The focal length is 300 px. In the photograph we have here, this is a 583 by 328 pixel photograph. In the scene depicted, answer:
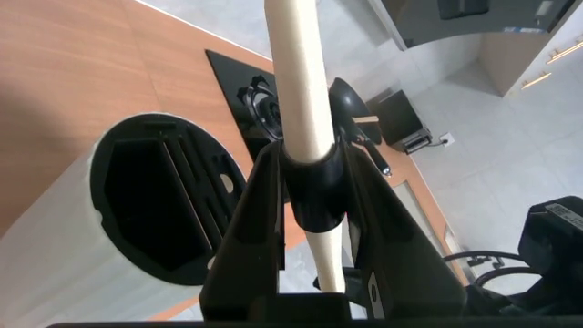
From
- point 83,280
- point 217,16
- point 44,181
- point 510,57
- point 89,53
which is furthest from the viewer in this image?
point 510,57

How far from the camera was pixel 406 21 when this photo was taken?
0.867m

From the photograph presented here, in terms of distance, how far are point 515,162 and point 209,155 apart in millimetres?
2032

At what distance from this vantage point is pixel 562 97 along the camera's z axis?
62.01 inches

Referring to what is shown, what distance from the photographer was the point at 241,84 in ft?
2.634

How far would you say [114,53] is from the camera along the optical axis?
48.7 cm

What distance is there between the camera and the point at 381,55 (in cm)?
127.3

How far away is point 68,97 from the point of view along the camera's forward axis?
1.272ft

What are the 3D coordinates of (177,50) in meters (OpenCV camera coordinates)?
(-0.253, -0.252, 0.638)

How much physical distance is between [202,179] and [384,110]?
1708mm

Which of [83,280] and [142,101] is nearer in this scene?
[83,280]

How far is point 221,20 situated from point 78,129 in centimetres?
57.8

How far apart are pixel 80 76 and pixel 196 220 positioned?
1.156ft

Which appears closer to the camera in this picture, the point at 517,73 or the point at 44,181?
the point at 44,181

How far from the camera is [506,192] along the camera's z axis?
171.9 centimetres

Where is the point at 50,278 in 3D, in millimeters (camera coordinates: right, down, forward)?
(-168, 79, 198)

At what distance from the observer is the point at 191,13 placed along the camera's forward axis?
2.443 feet

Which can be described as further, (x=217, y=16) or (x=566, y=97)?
(x=566, y=97)

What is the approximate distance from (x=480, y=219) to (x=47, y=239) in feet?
6.847

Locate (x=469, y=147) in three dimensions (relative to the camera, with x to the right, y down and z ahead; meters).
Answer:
(1.115, -0.115, 1.834)

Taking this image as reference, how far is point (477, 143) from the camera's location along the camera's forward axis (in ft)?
5.996

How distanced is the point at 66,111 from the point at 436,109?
204.4cm

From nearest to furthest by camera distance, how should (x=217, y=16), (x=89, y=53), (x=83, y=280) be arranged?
1. (x=83, y=280)
2. (x=89, y=53)
3. (x=217, y=16)
